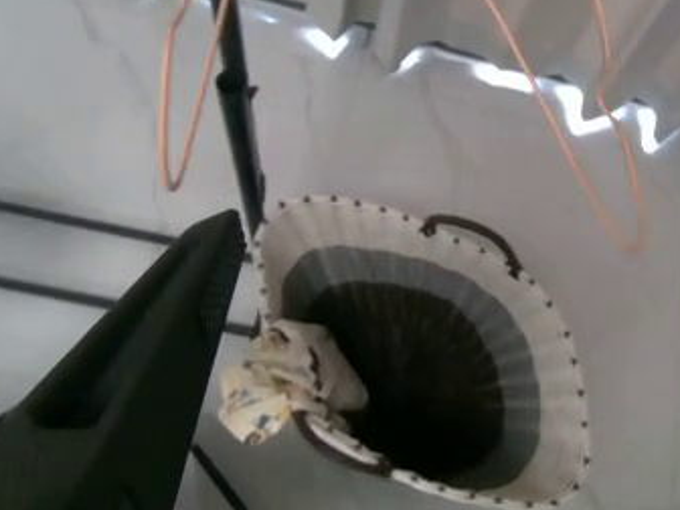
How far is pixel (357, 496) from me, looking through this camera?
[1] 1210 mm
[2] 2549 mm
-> [1]
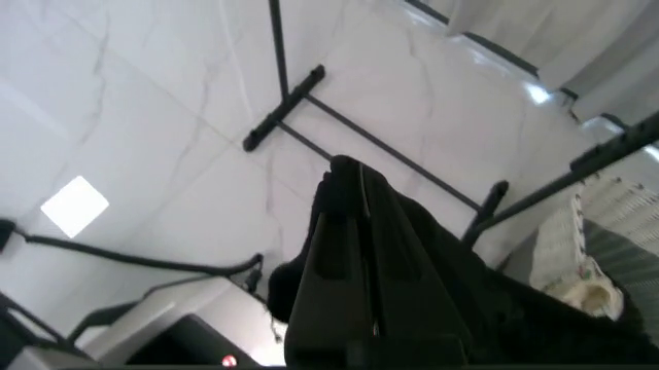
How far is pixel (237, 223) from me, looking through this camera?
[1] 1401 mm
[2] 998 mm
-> [2]
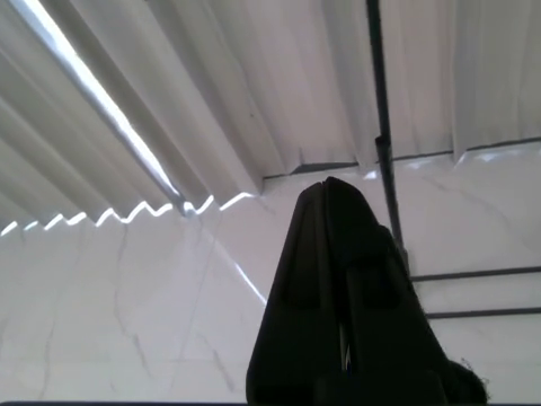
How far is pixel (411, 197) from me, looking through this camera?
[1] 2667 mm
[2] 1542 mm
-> [2]
